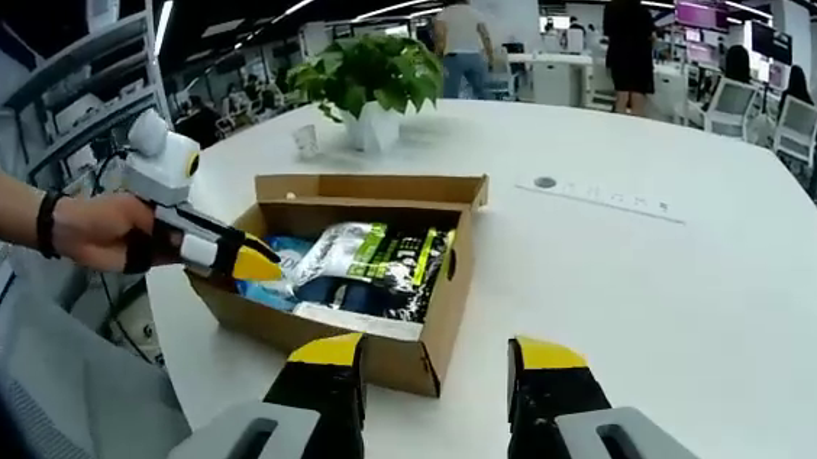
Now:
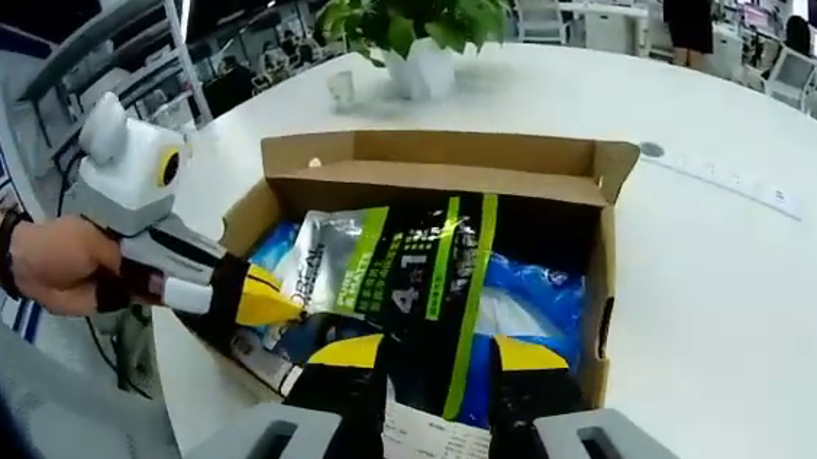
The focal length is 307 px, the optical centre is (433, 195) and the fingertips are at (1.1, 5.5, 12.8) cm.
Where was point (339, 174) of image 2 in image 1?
[308, 201]
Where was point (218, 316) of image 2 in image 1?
[218, 272]
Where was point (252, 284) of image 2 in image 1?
[246, 248]
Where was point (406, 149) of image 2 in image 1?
[356, 188]
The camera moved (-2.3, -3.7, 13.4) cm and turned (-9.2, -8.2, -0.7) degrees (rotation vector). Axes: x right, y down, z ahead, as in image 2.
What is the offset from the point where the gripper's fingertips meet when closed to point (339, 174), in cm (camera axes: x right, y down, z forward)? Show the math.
In image 1: (308, 201)
Lens distortion: too large to triangulate
Depth ~ 26.2 cm
Right of the camera ~ -8.2 cm
Down from the camera ~ -1.9 cm
Offset = (right, down, depth) - fingertips = (-8.2, -1.9, 26.2) - (1.1, 5.5, 12.8) = (-9.3, -7.4, 13.4) cm
Between the fingers? no
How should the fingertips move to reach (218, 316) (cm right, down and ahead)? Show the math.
In image 1: (218, 272)
Lens distortion: too large to triangulate
Depth ~ 14.2 cm
Right of the camera ~ -13.0 cm
Down from the camera ~ 7.3 cm
Offset = (right, down, depth) - fingertips = (-13.0, 7.3, 14.2) - (1.1, 5.5, 12.8) = (-14.1, 1.8, 1.4) cm
Between the fingers? no
